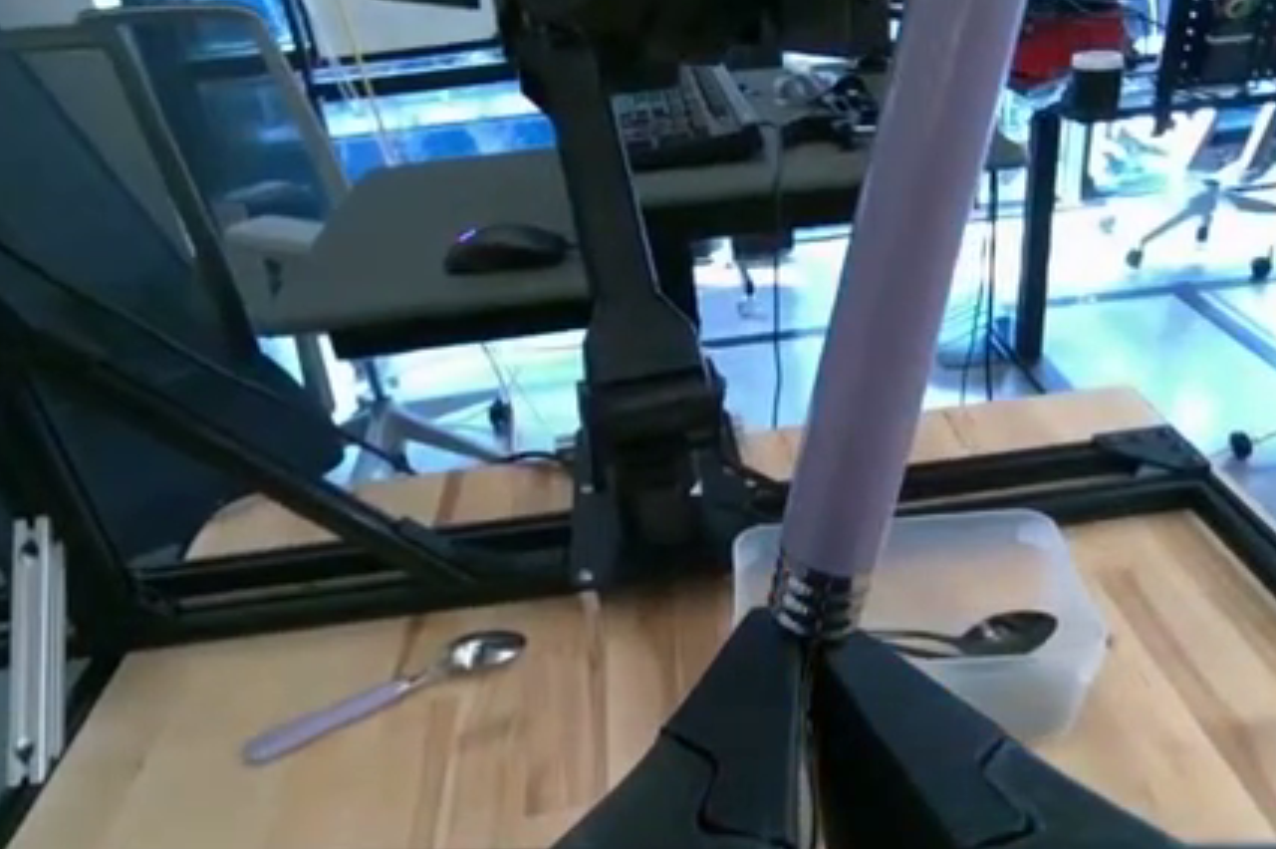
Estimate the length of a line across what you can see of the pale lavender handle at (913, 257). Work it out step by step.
Physical size ≈ 1.0 cm
Opposite edges: (852, 242), (954, 267)
Size in the image = sqrt((954 - 852)^2 + (267 - 242)^2) = 105 px
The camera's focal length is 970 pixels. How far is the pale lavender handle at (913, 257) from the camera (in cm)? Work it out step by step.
Depth = focal length * physical size / size in the image = 970 * 1.0 / 105 = 9.2 cm
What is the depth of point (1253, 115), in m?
3.018
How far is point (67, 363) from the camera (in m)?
0.528
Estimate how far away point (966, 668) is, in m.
0.485
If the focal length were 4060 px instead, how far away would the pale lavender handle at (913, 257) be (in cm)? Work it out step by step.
Depth = focal length * physical size / size in the image = 4060 * 1.0 / 105 = 38.7 cm
